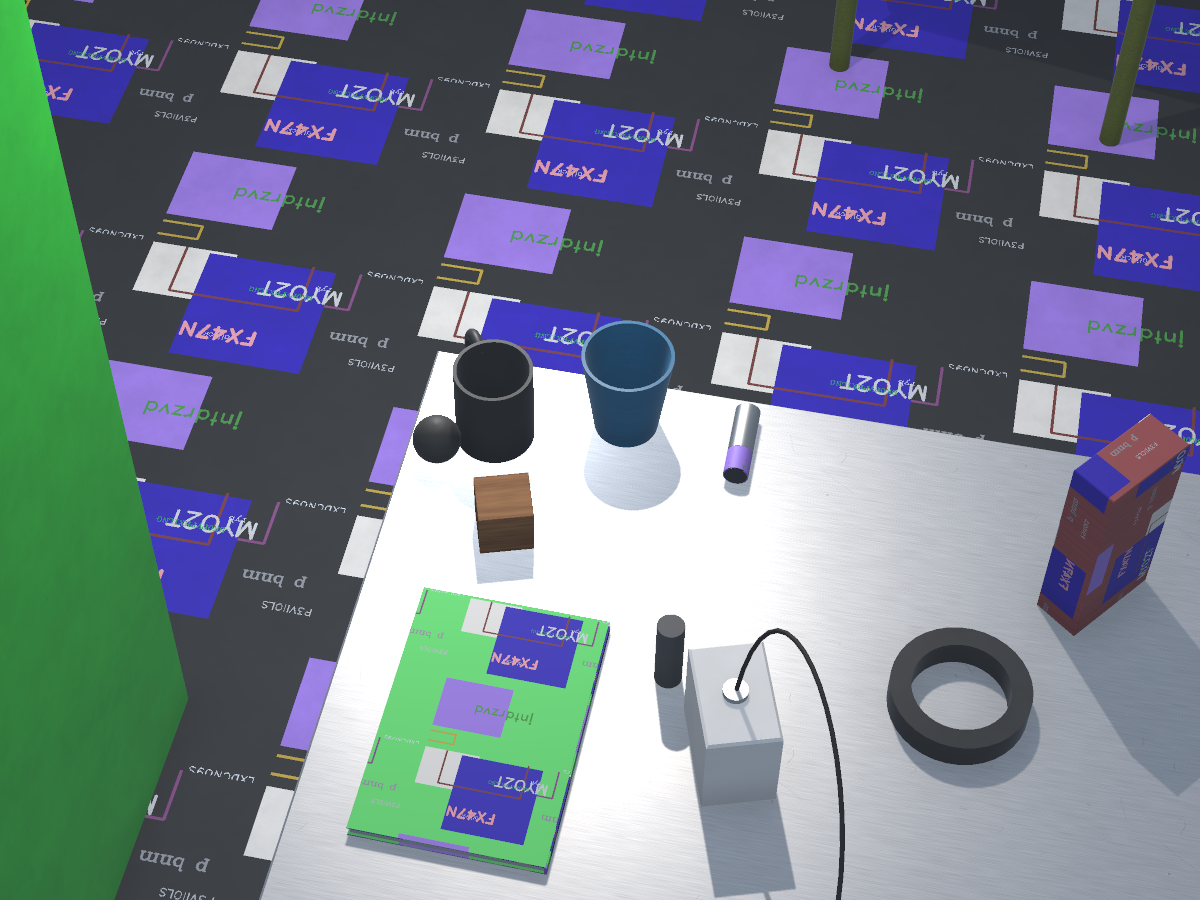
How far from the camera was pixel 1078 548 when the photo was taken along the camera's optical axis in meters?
1.76

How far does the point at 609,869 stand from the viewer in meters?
1.70

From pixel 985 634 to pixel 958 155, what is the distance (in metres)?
1.43

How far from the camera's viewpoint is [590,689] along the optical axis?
178.1cm

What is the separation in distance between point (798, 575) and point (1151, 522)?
0.28 metres

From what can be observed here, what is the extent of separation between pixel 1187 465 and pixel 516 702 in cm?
128.4

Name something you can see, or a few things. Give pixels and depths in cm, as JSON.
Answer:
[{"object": "cube", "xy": [504, 512], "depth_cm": 184.2}, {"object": "mug", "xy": [493, 398], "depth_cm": 186.8}]

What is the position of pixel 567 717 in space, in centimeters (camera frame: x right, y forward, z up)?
(-2.4, 176.5, -20.1)

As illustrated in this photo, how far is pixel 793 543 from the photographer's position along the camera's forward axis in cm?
188.1

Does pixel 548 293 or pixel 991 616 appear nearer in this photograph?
pixel 991 616

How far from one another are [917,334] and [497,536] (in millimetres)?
1181

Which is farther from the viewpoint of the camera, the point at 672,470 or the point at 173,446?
the point at 173,446

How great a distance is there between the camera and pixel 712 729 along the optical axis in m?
1.67

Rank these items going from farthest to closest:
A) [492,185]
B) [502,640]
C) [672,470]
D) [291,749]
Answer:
[492,185]
[291,749]
[672,470]
[502,640]

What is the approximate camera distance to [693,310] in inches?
115.61

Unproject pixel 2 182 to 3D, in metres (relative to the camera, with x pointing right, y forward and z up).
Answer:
(-0.462, 1.812, 0.207)

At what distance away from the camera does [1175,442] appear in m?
1.73

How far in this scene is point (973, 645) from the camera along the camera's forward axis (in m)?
1.79
